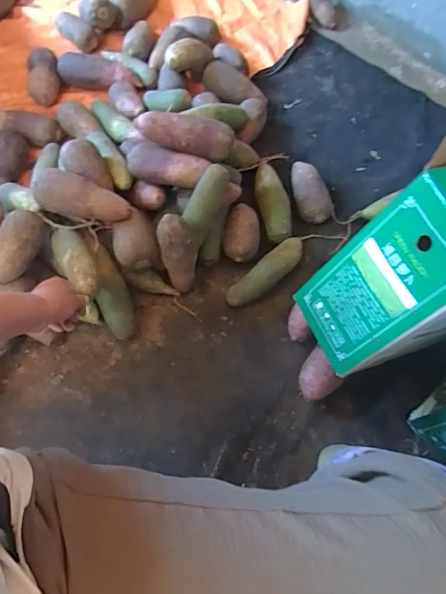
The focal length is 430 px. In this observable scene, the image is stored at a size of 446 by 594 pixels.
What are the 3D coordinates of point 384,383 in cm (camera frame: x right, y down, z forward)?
(29.1, 15.7, 77.0)

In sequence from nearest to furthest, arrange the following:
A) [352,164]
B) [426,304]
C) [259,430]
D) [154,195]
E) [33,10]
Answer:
[426,304]
[259,430]
[154,195]
[352,164]
[33,10]

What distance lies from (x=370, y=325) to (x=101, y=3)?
1015 mm

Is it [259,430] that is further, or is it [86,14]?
[86,14]

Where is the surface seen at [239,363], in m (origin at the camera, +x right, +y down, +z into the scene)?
(0.030, 0.119, 0.764)

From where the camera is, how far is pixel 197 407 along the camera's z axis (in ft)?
2.403

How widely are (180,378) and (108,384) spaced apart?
124 millimetres

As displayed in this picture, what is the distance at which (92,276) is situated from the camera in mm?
656

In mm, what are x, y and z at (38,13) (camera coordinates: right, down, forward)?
(-491, -756, 1135)

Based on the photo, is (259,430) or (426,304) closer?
(426,304)

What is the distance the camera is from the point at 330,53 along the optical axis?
1108 mm

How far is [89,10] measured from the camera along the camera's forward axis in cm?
104.5

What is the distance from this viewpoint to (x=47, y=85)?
97.7cm

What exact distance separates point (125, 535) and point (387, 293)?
38.6cm

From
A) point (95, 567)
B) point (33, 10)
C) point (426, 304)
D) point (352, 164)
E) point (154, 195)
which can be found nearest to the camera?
point (95, 567)

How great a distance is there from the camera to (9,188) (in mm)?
803

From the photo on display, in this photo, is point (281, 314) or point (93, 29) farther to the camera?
point (93, 29)

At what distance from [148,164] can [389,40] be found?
802 mm

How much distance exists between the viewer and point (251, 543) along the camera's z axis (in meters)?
0.277

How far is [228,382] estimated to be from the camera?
74.9 cm

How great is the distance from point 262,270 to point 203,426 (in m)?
0.300

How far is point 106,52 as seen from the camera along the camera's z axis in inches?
40.84

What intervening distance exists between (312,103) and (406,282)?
28.26 inches
